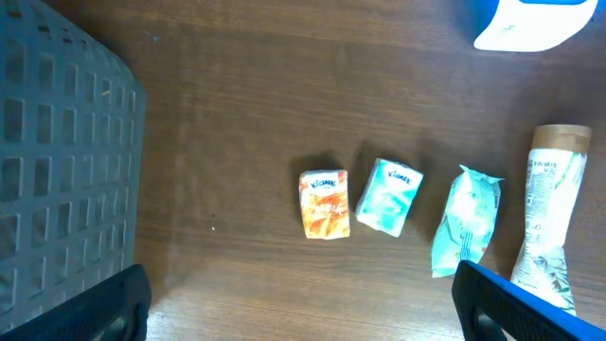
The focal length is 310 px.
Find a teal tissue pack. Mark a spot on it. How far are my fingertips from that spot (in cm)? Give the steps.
Where the fingertips would meet: at (301, 280), depth ≈ 9.5 cm
Teal tissue pack: at (392, 197), depth ≈ 33.9 cm
Ahead = object depth − fingertip depth = 33.9 − 9.5 = 24.4 cm
Right of the fingertips ≈ 9.8 cm
Down from the fingertips ≈ -0.5 cm
Straight-line distance = √(ahead² + right² + down²) = √(24.4² + 9.8² + (-0.5)²) = 26.3 cm
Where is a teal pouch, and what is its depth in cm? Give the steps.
Location: (466, 220)
Opposite edges: (450, 275), (484, 173)
Span in pixels = √((484 − 450)² + (275 − 173)²) = 108 px
Real span ≈ 11.6 cm
Distance from the camera = focal length × real span ÷ span in pixels = 310 × 11.6 ÷ 108 = 33.3 cm
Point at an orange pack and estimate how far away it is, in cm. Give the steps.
Location: (325, 205)
Opposite edges: (322, 171), (326, 239)
Span in pixels = √((326 − 322)² + (239 − 171)²) = 68 px
Real span ≈ 7.8 cm
Distance from the camera = focal length × real span ÷ span in pixels = 310 × 7.8 ÷ 68 = 35.6 cm
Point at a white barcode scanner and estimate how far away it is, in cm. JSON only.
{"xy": [530, 22], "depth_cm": 29.7}
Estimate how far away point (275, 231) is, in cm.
37.7
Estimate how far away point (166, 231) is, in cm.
38.3
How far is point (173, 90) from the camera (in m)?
0.374
